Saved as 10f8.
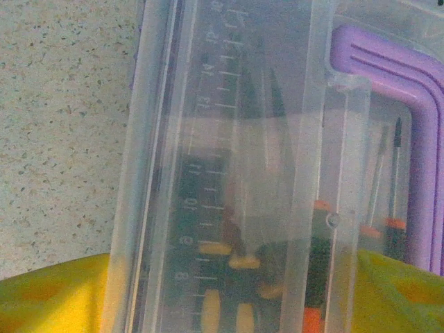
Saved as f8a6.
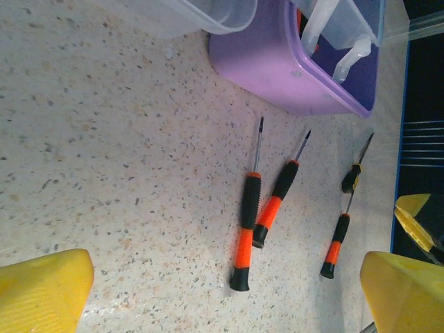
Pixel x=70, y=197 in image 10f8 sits 183 mm from the camera.
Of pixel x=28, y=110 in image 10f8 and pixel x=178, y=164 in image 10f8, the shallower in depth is pixel x=178, y=164 in image 10f8.
